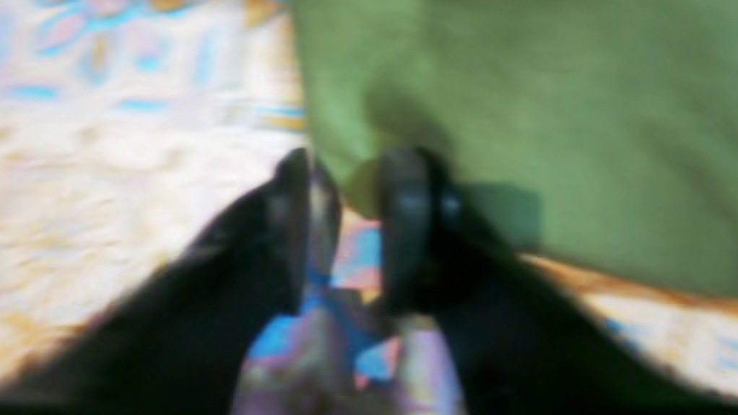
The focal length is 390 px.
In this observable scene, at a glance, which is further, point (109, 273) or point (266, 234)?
point (109, 273)

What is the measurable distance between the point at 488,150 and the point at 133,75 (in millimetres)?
129

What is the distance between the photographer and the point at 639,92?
0.122 metres

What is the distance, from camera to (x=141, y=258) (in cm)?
12.9

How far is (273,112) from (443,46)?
0.061 meters

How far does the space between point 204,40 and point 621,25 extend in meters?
0.140

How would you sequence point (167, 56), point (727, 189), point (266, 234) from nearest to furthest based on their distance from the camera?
point (266, 234) → point (727, 189) → point (167, 56)

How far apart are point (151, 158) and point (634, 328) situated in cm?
16.5

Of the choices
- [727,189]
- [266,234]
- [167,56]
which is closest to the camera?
[266,234]

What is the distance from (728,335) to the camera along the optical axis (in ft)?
0.380

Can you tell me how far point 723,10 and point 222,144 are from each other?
0.166m

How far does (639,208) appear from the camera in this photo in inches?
4.76

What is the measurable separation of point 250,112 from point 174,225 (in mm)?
47

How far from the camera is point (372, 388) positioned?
0.397 feet

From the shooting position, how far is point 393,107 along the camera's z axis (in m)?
0.126

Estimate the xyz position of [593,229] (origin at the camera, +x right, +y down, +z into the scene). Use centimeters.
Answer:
(6.9, 0.7, 12.2)

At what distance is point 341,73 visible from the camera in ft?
0.427

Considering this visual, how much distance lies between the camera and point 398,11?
12.9cm

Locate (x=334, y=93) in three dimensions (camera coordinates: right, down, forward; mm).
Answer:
(-12, -38, 130)

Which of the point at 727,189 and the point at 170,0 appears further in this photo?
the point at 170,0

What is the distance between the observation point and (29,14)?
0.143 meters

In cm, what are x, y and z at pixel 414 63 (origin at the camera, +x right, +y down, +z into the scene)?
(1.5, -4.7, 12.7)

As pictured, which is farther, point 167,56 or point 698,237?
point 167,56
